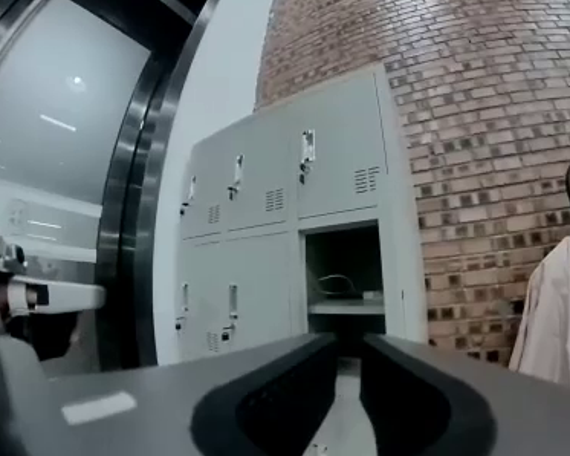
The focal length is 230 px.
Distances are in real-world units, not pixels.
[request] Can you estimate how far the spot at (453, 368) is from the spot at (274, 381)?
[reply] 5.7 centimeters
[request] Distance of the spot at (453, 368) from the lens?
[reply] 5.5 centimeters
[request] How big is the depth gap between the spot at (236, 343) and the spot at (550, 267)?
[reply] 49.0 centimeters
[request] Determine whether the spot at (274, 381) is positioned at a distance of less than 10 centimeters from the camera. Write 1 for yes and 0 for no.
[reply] 1
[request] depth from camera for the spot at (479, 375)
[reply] 4.8 centimeters
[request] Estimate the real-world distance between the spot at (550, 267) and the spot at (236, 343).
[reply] 93.0 centimeters
